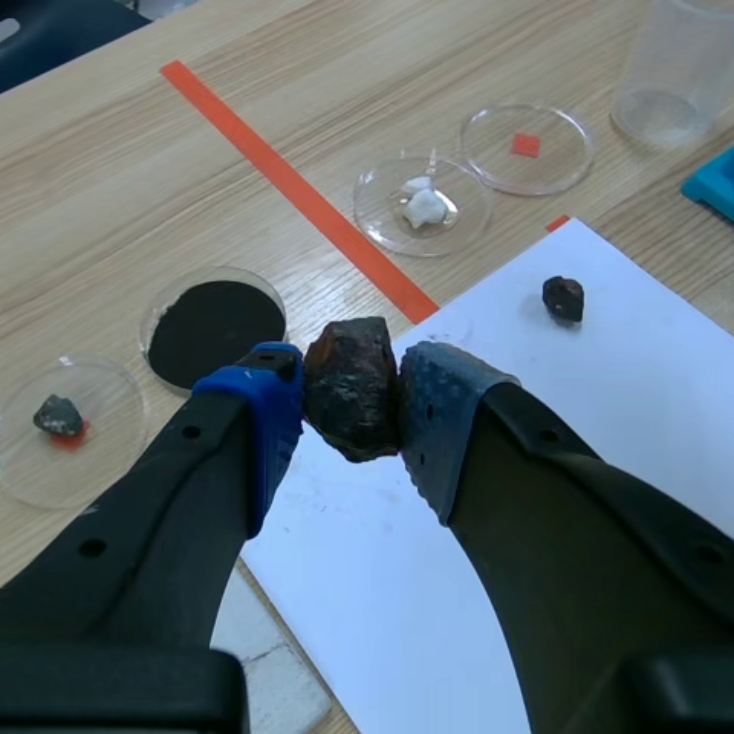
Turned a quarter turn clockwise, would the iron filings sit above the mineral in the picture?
Yes

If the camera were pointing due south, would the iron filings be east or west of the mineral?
East

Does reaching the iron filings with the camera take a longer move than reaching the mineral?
Yes

